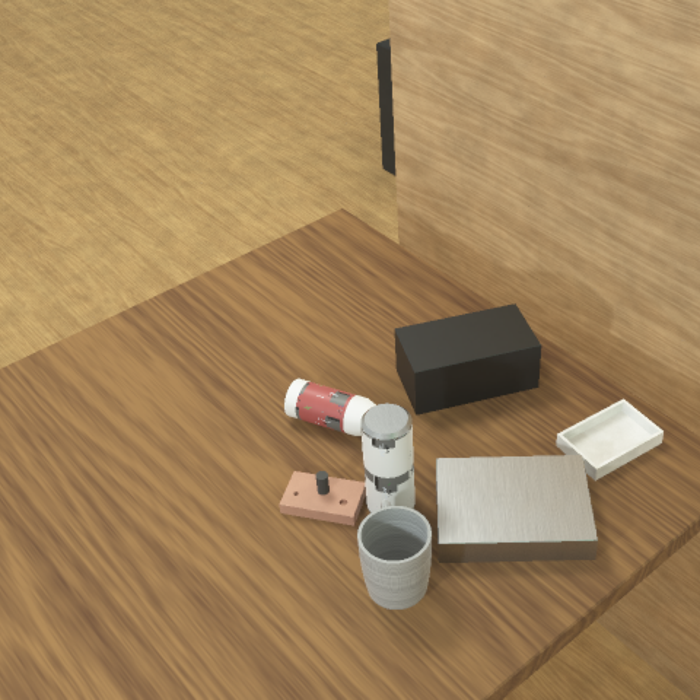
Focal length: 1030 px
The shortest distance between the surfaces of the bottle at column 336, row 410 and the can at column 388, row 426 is 0.061 metres.
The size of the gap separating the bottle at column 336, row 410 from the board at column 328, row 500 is 0.069 metres.
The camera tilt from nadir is 50°.
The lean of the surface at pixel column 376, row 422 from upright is 90°.
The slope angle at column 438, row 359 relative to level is 2°.
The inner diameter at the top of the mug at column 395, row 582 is 0.066 metres.
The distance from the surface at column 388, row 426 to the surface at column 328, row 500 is 0.139 metres.
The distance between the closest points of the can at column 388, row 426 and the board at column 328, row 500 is 0.005 metres.
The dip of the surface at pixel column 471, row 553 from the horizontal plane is 90°.
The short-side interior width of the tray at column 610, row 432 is 0.061 metres.
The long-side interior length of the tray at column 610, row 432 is 0.096 metres.
